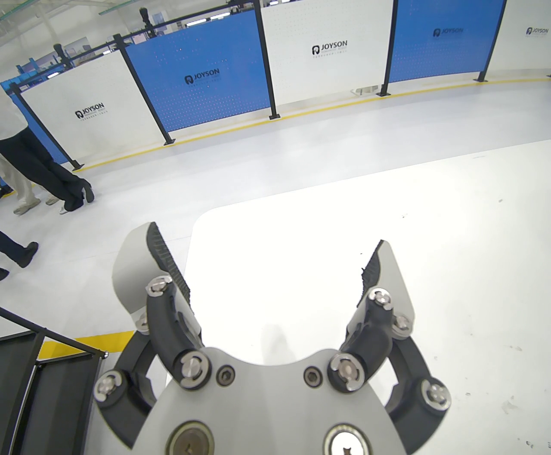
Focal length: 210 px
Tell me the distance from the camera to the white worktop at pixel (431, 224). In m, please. about 0.33 metres
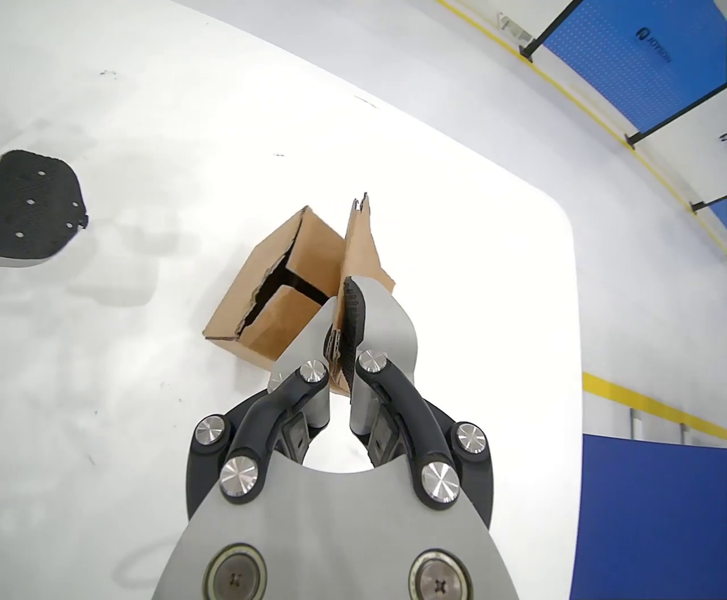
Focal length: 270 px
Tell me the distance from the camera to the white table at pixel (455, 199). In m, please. about 0.33 metres
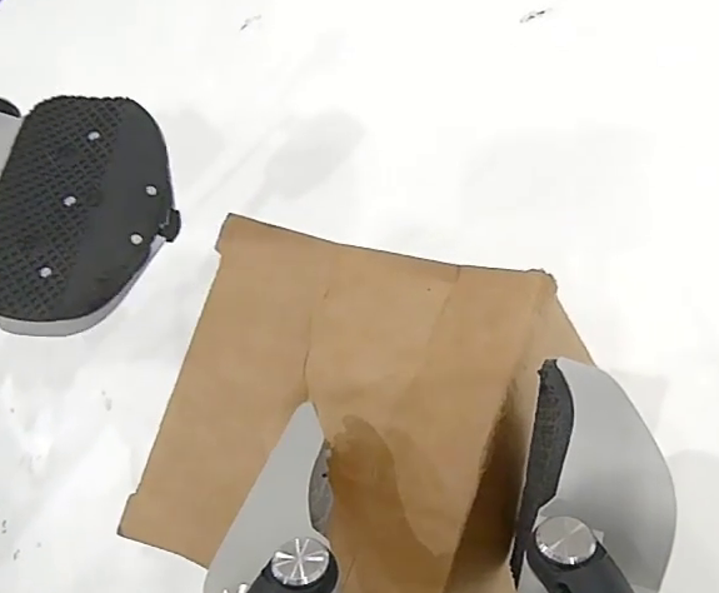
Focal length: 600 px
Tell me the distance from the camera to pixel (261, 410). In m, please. about 0.14 metres
